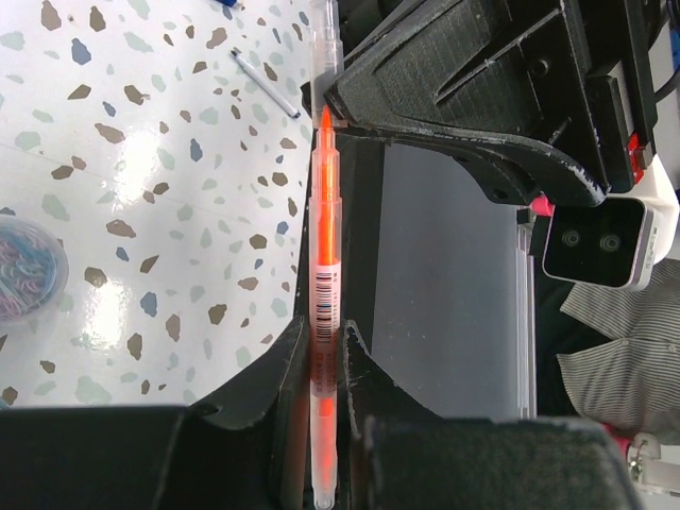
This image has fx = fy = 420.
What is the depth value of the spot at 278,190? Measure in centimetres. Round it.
41 cm
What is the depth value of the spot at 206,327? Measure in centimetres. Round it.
34 cm
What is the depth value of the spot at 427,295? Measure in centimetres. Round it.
56 cm
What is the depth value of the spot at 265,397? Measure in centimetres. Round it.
8 cm
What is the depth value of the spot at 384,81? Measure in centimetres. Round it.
12 cm
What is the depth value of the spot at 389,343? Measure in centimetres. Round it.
50 cm
